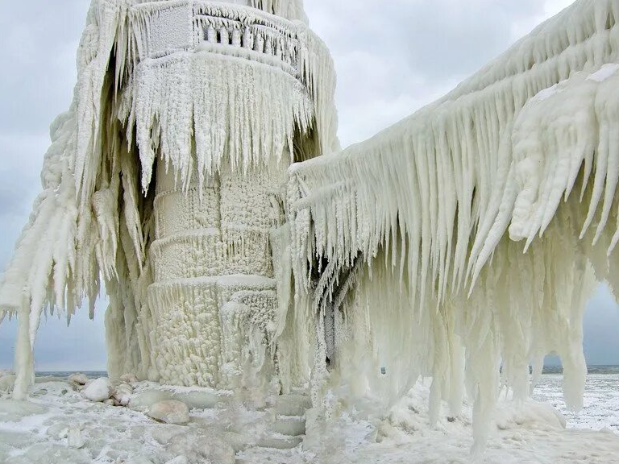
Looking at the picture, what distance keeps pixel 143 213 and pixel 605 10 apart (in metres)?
6.43

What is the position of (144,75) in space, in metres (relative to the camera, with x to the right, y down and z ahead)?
(-1.75, -1.69, 7.29)

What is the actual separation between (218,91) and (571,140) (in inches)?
194

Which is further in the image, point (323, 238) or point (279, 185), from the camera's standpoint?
point (279, 185)

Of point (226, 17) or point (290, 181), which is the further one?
point (226, 17)

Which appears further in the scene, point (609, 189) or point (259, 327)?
point (259, 327)

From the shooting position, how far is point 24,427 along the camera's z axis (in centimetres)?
567

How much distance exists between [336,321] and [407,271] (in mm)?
994

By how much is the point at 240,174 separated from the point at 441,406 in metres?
3.48

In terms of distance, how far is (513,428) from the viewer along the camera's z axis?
689cm

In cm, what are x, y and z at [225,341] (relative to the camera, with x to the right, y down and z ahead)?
(-84, 112, 699)

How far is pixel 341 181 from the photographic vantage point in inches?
212

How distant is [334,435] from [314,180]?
93.1 inches

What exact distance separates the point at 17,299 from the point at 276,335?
2445 mm

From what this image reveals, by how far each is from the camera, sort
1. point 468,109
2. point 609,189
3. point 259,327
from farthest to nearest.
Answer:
point 259,327, point 468,109, point 609,189

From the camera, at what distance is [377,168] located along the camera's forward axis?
4857 millimetres

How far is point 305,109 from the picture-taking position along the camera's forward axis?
771 centimetres

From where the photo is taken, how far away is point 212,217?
740 cm

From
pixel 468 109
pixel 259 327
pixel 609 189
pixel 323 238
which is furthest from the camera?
pixel 259 327

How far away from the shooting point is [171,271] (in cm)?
748

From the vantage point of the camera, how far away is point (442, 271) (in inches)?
163

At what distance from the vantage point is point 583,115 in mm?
2832

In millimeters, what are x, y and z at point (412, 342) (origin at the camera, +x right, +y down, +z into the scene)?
(846, 906, 5372)
